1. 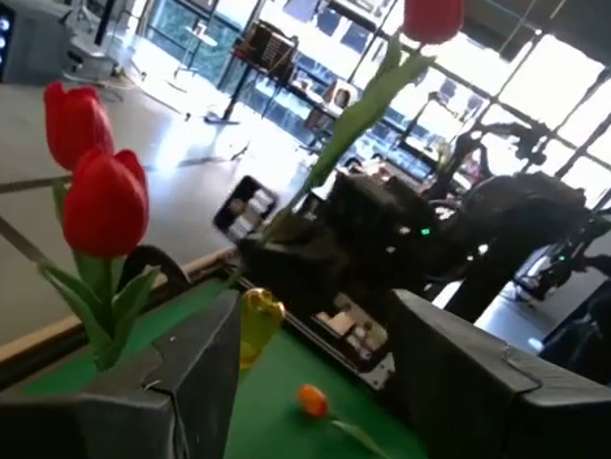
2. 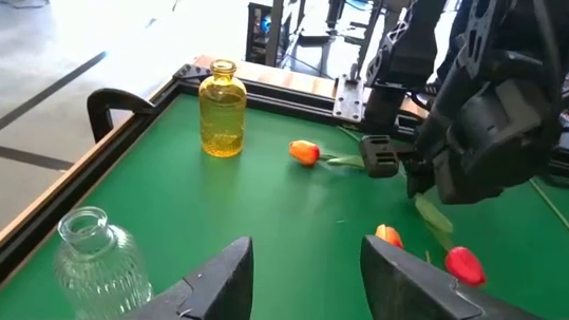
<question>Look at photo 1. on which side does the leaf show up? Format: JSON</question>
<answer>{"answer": "left"}</answer>
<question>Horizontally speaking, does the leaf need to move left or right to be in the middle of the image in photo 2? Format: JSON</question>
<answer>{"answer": "left"}</answer>
